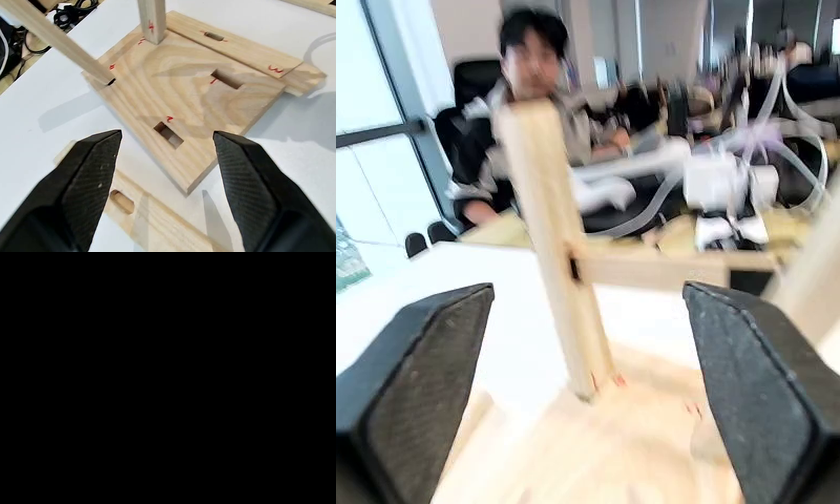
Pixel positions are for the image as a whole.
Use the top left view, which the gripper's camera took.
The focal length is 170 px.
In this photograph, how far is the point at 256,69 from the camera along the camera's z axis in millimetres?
182

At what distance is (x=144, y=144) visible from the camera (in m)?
0.175

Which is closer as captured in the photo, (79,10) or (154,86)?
(154,86)

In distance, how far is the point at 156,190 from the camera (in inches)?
6.73

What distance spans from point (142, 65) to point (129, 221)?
187mm

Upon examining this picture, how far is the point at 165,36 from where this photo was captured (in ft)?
0.798

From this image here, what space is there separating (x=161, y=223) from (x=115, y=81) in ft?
0.596

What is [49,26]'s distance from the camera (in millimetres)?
158

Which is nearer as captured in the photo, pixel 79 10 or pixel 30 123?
pixel 30 123

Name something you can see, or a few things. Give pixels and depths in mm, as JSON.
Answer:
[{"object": "board", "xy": [185, 87], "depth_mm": 193}]

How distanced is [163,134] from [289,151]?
0.403 feet

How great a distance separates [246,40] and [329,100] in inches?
4.28

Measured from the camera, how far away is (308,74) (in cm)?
16.8

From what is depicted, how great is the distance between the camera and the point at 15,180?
23.0 cm

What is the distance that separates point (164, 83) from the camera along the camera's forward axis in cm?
20.4

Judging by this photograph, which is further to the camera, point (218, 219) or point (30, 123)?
point (30, 123)

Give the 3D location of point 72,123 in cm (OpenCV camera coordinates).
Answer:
(-14.3, -0.4, 24.9)

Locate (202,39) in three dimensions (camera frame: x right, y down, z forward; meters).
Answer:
(0.046, -0.113, 0.221)
